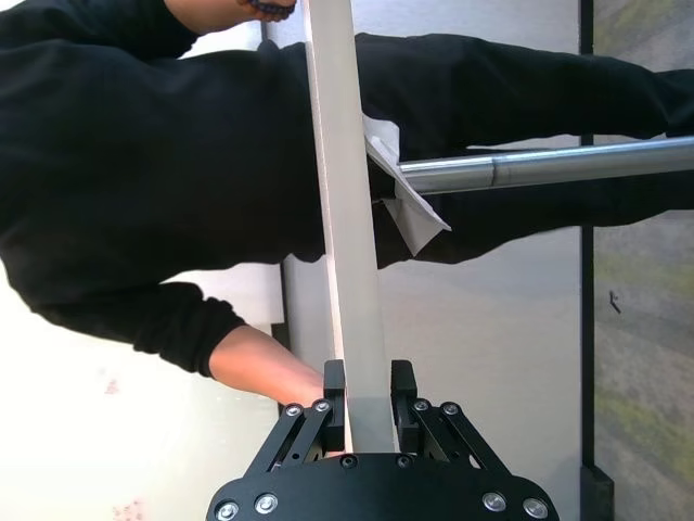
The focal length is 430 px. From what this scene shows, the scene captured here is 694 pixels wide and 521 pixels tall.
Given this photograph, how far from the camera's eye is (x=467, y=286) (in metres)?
1.36

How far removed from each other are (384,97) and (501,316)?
3.121 ft

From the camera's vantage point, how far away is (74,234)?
565mm

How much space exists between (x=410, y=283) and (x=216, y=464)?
33.22 inches

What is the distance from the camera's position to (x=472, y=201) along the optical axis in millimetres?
703

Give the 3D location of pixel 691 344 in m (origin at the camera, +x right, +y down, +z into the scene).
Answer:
(0.834, 0.190, 1.007)

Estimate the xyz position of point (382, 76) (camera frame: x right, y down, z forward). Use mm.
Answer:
(63, -297, 668)

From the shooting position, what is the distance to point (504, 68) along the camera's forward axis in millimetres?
697

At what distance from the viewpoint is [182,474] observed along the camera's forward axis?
1.34 metres

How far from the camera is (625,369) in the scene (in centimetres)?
123.8

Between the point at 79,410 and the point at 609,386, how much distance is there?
64.64 inches

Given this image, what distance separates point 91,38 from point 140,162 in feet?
0.62

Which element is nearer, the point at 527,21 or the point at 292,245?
the point at 292,245

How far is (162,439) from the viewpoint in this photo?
1.33 meters

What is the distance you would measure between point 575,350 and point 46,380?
66.33 inches

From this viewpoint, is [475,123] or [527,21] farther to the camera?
[527,21]

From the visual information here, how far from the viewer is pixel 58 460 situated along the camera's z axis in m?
1.31

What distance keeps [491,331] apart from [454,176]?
1143mm

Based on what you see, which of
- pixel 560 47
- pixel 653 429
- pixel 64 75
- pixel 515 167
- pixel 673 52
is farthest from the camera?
pixel 560 47

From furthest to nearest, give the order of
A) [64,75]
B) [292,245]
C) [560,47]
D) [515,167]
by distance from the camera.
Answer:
1. [560,47]
2. [292,245]
3. [64,75]
4. [515,167]

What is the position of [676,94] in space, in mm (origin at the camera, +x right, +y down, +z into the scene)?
(609, -310, 769)

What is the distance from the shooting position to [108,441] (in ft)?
4.32

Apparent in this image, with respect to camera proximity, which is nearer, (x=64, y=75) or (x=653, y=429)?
(x=64, y=75)
